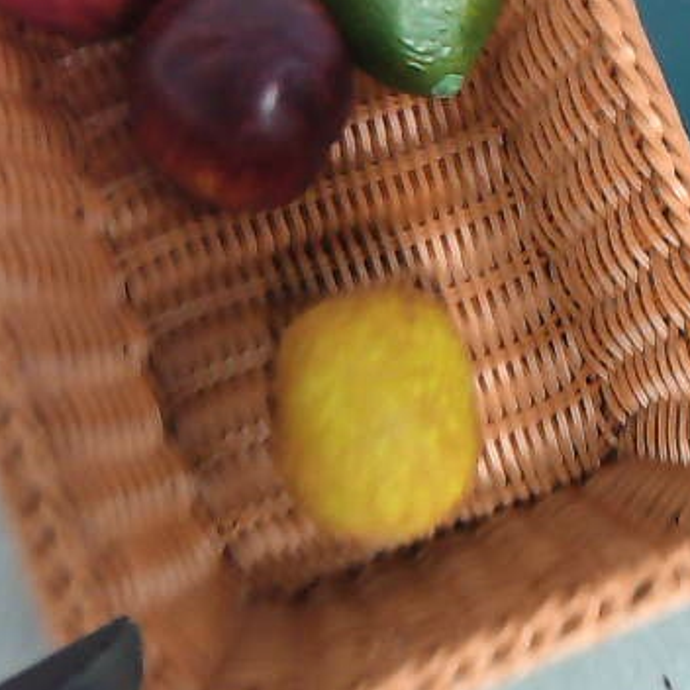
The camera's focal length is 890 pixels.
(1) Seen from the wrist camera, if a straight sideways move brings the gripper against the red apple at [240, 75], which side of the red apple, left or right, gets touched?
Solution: right
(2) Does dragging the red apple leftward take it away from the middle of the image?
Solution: yes
